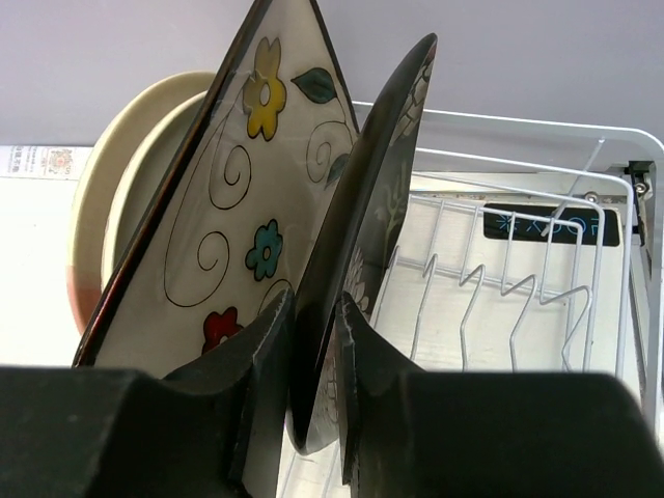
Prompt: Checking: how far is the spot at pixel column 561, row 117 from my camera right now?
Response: 0.323 m.

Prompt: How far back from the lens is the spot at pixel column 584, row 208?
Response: 0.351 m.

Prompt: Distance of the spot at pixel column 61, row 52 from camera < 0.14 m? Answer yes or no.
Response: No.

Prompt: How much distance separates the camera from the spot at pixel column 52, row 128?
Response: 0.436 m.

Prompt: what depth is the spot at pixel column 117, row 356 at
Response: 0.145 m.

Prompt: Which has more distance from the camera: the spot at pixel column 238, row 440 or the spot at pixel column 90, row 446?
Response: The spot at pixel column 238, row 440.

